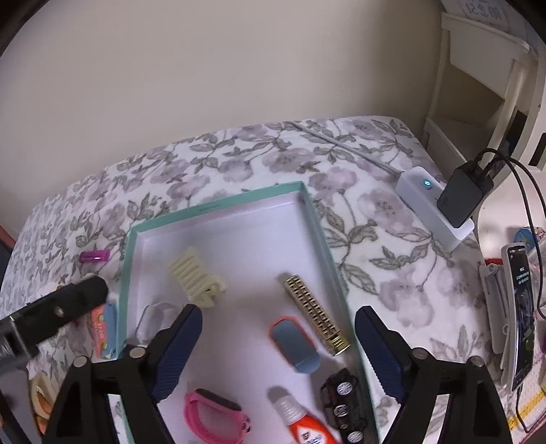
> Where along the depth axis is the cream hair clip located at (196,282), counting from the camera? Answer in a sentence.
Seen from the camera, the cream hair clip located at (196,282) lies at a depth of 0.176 meters.
> Which object lies further away from the lens, the black charger located at (462,198) or the pink watch located at (214,418)? Answer in a sentence.
Of the black charger located at (462,198) and the pink watch located at (214,418), the one farther from the camera is the black charger.
> Is the gold comb located at (314,314) more in the foreground than the teal-rimmed white box located at (214,207)? (yes/no)
Yes
